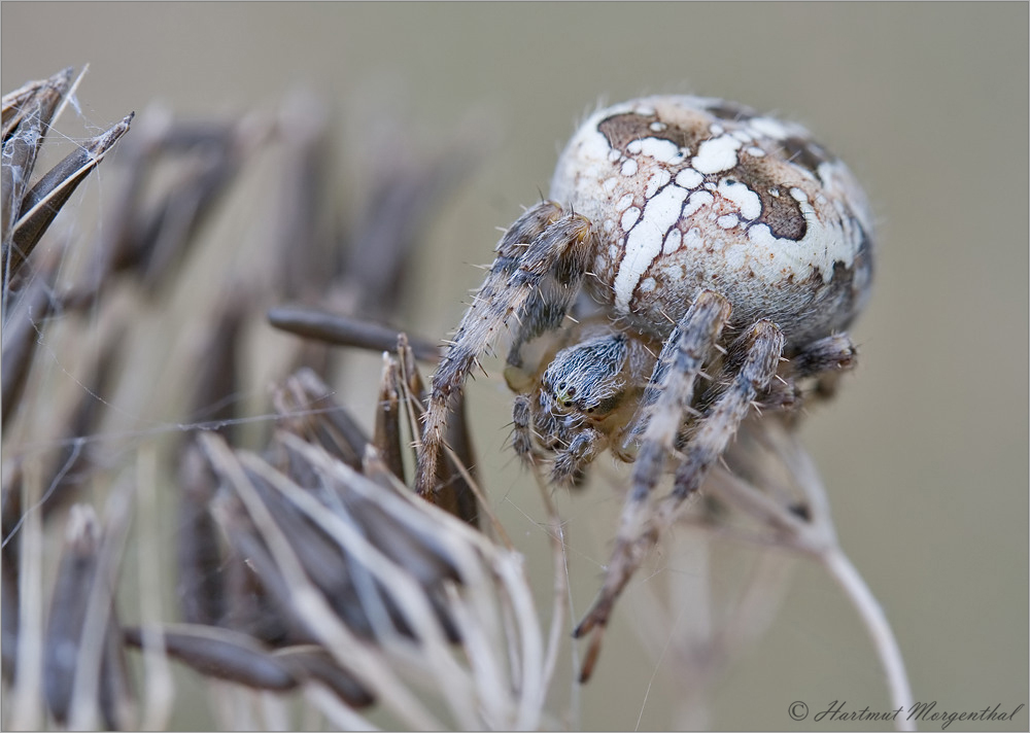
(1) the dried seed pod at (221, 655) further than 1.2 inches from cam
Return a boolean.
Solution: True
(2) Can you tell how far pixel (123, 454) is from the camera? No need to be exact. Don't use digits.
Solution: Two inches
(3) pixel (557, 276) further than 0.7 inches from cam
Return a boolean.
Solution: True
